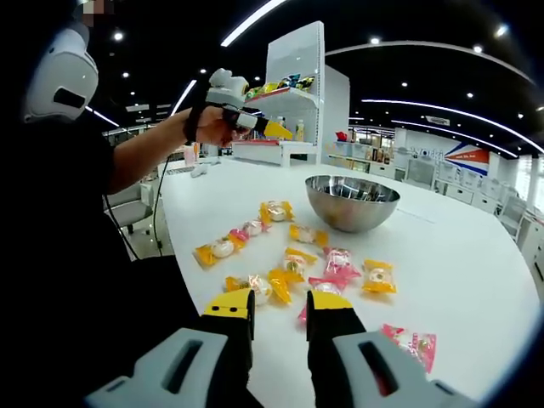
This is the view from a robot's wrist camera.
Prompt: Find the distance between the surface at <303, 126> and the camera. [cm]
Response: It's roughly 129.3 centimeters from the lens.

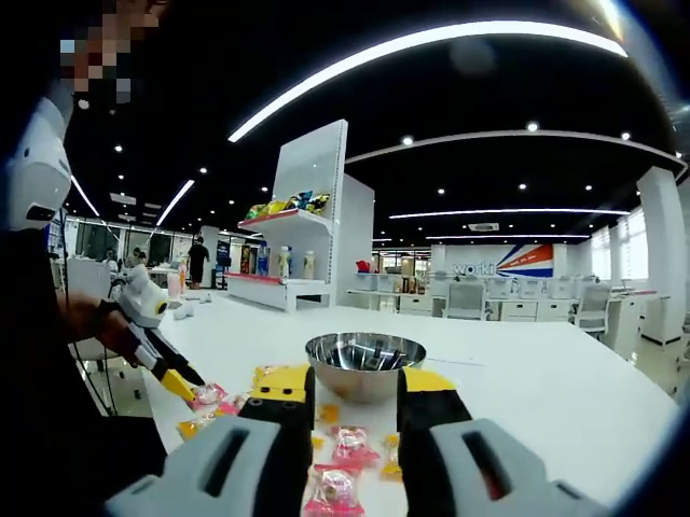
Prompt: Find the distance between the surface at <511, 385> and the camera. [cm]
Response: It's roughly 31.8 centimeters from the lens.

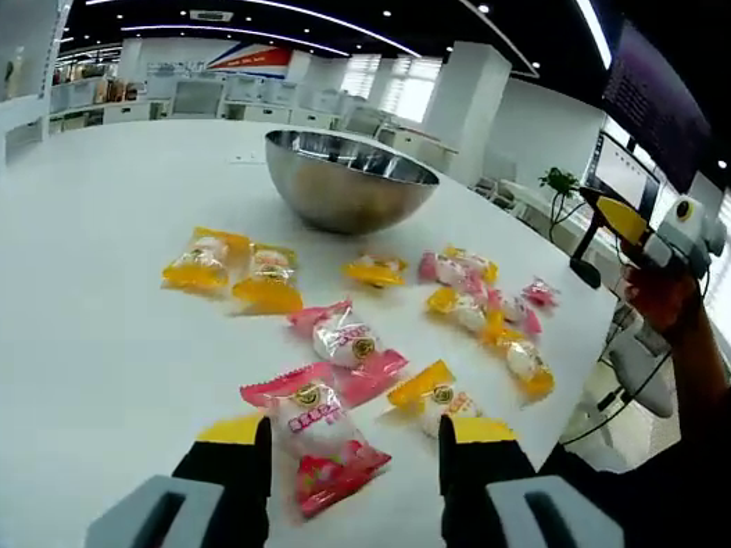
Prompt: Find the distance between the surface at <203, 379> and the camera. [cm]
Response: It's roughly 13.4 centimeters from the lens.

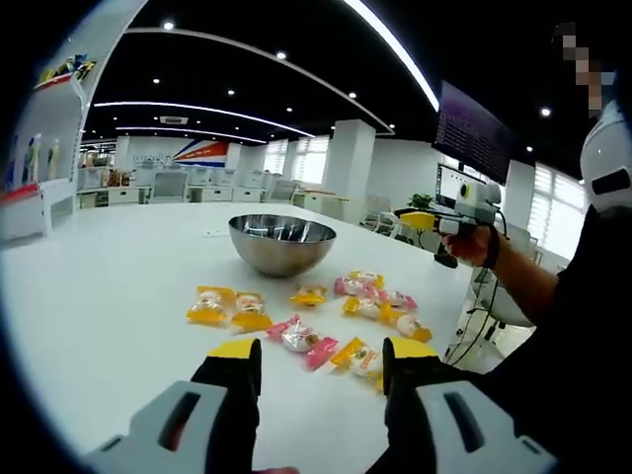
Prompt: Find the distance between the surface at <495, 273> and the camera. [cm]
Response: It's roughly 28.4 centimeters from the lens.

